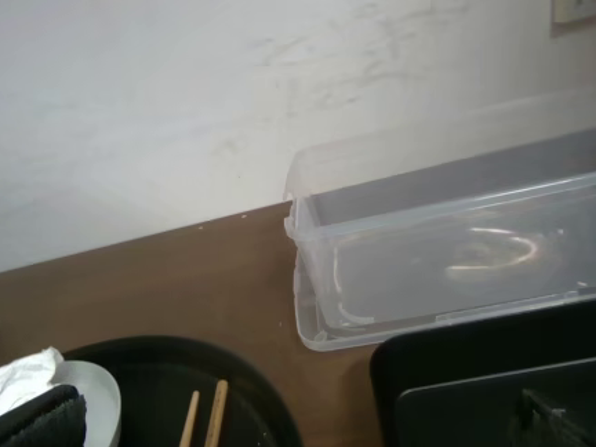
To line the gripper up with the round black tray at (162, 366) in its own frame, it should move 11 cm to the left and 18 cm down.
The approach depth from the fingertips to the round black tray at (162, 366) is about 23 cm.
